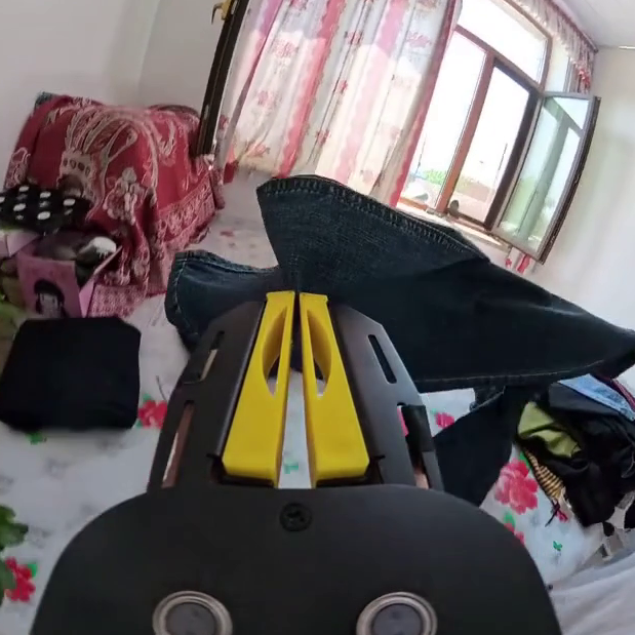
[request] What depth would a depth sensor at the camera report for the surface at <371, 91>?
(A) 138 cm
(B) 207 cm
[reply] A
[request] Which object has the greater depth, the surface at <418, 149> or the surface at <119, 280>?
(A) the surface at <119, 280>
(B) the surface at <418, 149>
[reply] B
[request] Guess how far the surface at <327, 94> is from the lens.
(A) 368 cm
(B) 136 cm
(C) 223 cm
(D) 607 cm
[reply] B
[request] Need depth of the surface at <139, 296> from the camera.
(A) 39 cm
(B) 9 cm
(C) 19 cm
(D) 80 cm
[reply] D
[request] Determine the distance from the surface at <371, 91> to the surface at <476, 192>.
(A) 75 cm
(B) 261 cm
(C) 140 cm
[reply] C
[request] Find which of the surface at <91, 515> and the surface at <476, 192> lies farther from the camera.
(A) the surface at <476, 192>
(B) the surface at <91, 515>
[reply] A
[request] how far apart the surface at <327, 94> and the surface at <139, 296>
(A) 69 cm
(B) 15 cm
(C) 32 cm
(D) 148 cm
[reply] D
